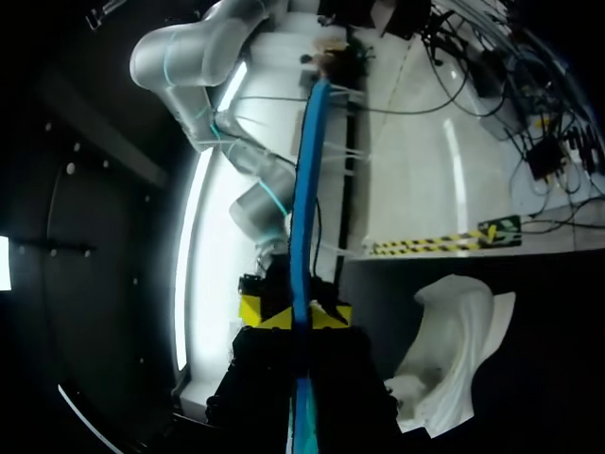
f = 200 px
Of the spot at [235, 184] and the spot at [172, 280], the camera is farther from the spot at [235, 184].
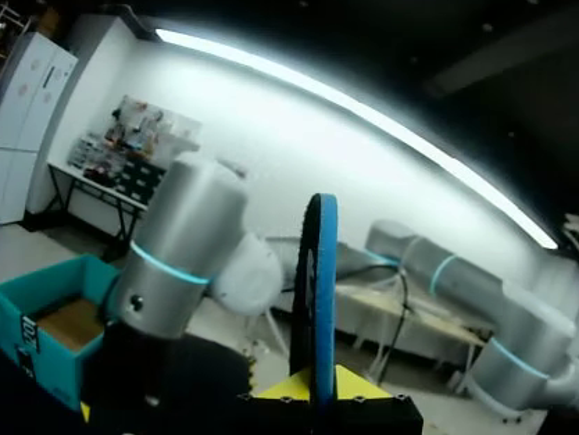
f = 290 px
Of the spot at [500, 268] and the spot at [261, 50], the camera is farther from the spot at [500, 268].
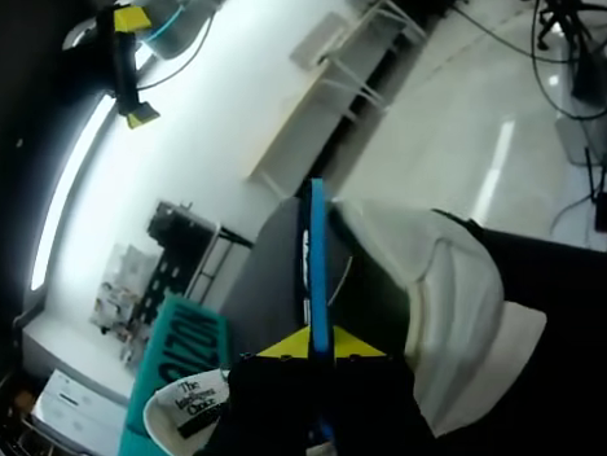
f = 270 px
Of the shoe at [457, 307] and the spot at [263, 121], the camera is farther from the spot at [263, 121].
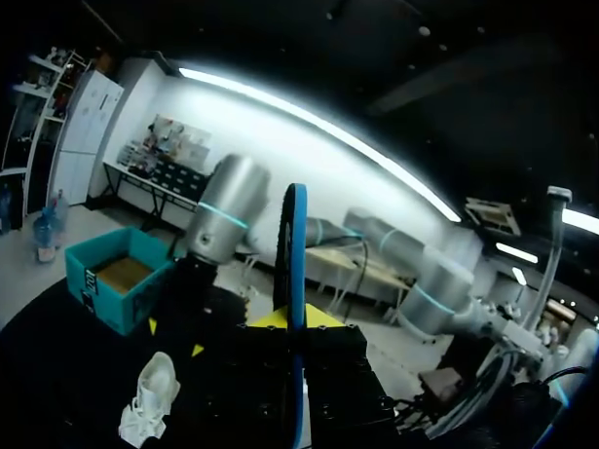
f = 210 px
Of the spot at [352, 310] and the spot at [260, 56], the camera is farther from the spot at [352, 310].
